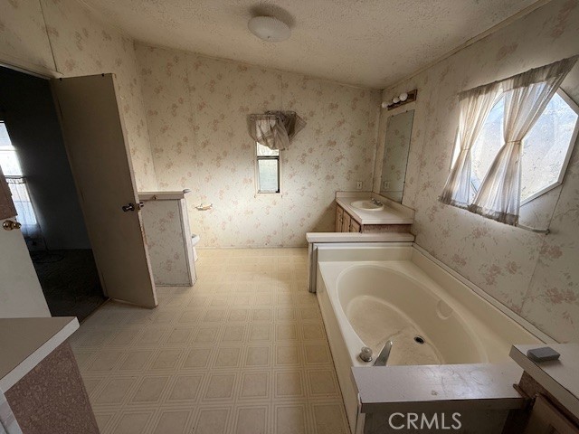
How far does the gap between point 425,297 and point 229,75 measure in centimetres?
321

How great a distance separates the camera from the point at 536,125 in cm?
110

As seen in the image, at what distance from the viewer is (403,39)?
1613 mm

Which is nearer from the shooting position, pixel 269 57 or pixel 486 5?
pixel 486 5

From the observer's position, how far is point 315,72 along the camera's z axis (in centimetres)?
267

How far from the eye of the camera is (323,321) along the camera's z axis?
1.93m

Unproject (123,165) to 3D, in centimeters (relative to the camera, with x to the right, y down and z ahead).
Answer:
(-129, -40, 173)

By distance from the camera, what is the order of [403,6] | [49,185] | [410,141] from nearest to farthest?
[403,6]
[410,141]
[49,185]

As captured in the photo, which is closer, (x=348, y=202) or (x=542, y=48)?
(x=542, y=48)

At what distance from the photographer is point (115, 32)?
2338 mm

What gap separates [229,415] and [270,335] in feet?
1.94

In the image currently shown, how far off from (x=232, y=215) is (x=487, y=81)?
295 cm

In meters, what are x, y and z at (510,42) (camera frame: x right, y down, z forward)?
(1.22, -0.96, 1.22)

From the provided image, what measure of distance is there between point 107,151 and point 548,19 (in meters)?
2.75

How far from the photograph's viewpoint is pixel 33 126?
2721 mm

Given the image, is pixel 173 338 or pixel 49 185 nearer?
pixel 173 338

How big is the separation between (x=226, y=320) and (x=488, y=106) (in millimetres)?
2449

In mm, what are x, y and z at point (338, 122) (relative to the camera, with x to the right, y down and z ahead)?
(660, -1266, 2975)

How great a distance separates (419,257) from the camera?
6.70 ft

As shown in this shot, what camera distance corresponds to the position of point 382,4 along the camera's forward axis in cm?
128

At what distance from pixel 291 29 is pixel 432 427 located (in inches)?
96.3

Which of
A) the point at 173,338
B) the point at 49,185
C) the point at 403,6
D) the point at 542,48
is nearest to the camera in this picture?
the point at 542,48

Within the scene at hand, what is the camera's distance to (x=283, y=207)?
3295mm
